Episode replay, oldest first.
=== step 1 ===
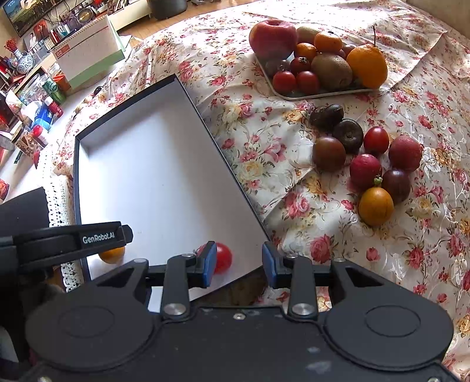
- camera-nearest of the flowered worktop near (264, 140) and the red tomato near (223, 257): The red tomato.
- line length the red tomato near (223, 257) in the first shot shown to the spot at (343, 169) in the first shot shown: 16 centimeters.
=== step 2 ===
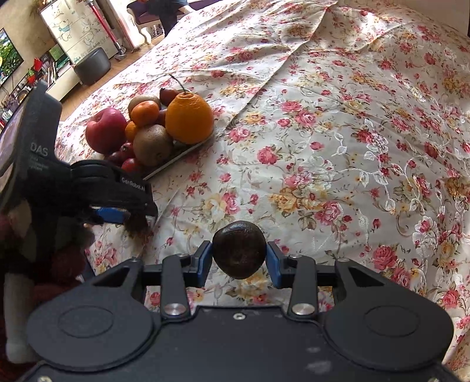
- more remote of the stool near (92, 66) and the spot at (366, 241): The stool near (92, 66).
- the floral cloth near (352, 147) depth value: 22 centimeters.
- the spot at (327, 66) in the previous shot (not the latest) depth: 24 centimeters.
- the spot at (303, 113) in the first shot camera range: 24 centimeters.
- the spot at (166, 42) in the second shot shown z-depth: 55 centimeters.
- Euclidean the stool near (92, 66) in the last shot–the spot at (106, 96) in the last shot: 183 centimeters.
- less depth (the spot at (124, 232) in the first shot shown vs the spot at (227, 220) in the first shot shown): The spot at (124, 232) in the first shot shown.
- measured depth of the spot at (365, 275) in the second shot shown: 7 centimeters.
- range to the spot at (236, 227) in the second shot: 13 centimeters.
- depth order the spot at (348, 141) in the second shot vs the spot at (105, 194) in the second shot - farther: The spot at (348, 141) in the second shot.
